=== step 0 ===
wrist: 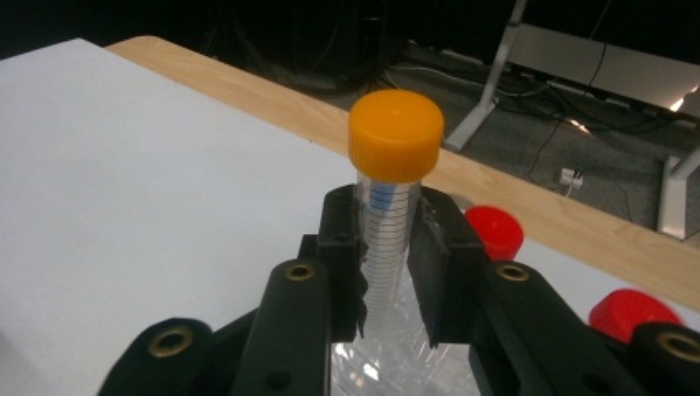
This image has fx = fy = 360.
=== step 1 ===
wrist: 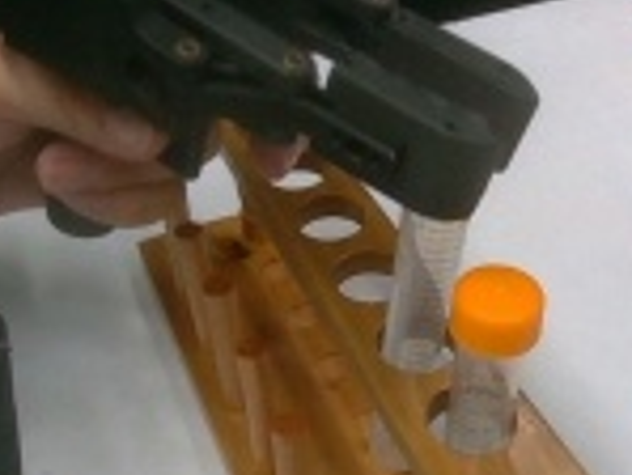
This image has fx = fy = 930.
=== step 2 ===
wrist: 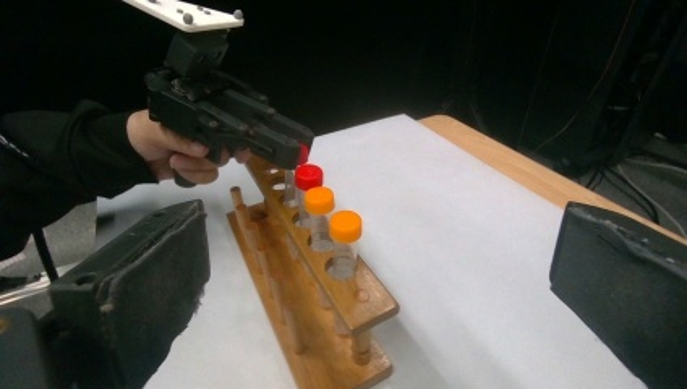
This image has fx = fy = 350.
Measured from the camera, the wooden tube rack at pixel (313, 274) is 24.6 centimetres away.
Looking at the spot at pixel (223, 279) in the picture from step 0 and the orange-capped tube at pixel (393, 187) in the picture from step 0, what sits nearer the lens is the orange-capped tube at pixel (393, 187) in the picture from step 0.
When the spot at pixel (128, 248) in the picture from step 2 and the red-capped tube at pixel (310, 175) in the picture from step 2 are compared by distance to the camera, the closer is the spot at pixel (128, 248) in the picture from step 2.
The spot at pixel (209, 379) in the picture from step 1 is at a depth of 34.0 centimetres.
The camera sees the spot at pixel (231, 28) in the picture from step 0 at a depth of 141.7 centimetres.
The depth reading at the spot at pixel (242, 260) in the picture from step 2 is 37.0 centimetres.
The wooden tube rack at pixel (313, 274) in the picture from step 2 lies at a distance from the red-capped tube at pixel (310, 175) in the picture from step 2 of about 7.0 centimetres.
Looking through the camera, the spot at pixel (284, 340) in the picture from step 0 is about 5.2 centimetres away.
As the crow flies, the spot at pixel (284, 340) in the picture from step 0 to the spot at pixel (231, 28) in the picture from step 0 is 159.6 centimetres.
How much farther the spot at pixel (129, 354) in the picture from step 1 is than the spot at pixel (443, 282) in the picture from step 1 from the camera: 14.3 centimetres.
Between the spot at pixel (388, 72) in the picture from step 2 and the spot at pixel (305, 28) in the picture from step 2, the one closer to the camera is the spot at pixel (305, 28) in the picture from step 2.
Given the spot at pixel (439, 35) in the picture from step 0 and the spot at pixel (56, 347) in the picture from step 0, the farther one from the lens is the spot at pixel (439, 35) in the picture from step 0.
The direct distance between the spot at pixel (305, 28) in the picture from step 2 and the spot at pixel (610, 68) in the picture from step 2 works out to 104.8 centimetres.
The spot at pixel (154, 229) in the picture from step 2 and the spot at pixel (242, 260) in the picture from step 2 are 31.2 centimetres apart.
